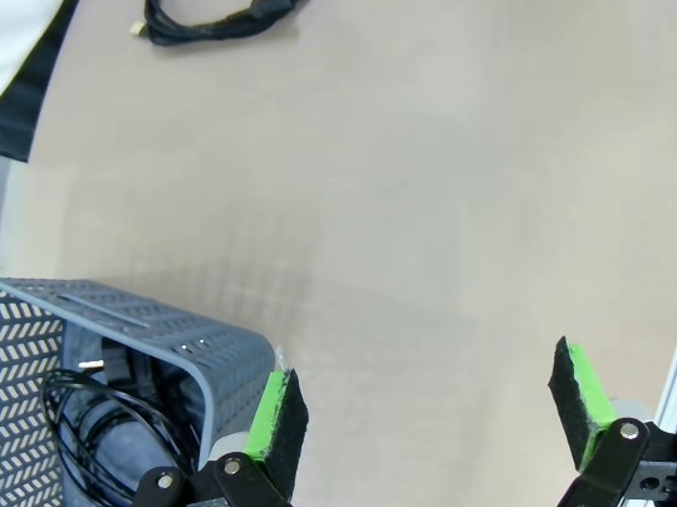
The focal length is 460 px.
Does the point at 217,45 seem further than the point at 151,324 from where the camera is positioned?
Yes

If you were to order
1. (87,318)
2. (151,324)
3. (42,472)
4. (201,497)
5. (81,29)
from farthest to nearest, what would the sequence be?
(81,29)
(42,472)
(151,324)
(87,318)
(201,497)

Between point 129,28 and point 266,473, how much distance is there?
16.12 inches

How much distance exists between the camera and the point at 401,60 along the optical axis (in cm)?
31.4

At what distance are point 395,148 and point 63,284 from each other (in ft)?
0.883

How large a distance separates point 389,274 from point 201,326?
0.441 ft

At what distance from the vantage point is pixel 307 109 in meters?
0.326

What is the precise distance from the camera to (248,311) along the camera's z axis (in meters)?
0.333

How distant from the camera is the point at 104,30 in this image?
362 mm

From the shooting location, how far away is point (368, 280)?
31.7 cm

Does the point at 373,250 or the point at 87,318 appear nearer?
the point at 87,318

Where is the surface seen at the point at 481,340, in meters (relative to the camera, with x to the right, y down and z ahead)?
(0.100, 0.061, 0.303)

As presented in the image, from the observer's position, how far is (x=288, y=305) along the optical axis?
0.327 meters

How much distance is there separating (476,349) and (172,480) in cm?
25.5

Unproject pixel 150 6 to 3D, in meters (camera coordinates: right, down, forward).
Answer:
(-0.169, -0.219, 0.341)

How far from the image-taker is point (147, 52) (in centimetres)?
35.2

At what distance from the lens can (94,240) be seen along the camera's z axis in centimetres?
35.9
